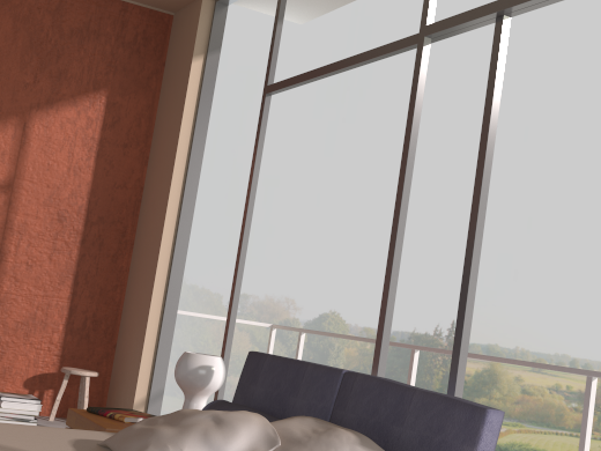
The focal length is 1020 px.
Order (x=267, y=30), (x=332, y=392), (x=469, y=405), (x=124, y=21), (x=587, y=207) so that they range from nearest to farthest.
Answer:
1. (x=469, y=405)
2. (x=332, y=392)
3. (x=124, y=21)
4. (x=587, y=207)
5. (x=267, y=30)

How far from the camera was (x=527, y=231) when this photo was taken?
22.8m

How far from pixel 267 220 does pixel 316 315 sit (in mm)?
2520

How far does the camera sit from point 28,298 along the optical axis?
682cm

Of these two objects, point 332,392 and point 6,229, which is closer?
point 332,392

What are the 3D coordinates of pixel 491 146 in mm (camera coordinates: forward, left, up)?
(3855, -725, 300)

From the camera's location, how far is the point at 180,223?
665 centimetres

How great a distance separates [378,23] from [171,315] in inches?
731

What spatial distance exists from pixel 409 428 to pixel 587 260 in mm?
20193

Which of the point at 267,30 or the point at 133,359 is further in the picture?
the point at 267,30

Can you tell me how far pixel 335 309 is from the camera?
2352 centimetres

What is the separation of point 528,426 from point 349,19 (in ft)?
33.6

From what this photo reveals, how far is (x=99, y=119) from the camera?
7.05 meters

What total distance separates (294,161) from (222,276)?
3.20m

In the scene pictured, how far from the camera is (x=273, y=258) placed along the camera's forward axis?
2400cm

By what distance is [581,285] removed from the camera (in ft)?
73.4

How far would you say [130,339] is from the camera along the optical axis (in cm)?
683

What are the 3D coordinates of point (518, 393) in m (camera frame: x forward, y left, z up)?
(22.36, -4.76, -3.67)

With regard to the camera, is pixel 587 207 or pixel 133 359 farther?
pixel 587 207

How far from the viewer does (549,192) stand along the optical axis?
2278 cm

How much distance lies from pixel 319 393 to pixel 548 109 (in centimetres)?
2039

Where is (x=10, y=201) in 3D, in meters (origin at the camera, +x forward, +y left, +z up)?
(6.78, 1.90, 0.16)

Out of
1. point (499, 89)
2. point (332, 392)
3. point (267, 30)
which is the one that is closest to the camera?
point (332, 392)
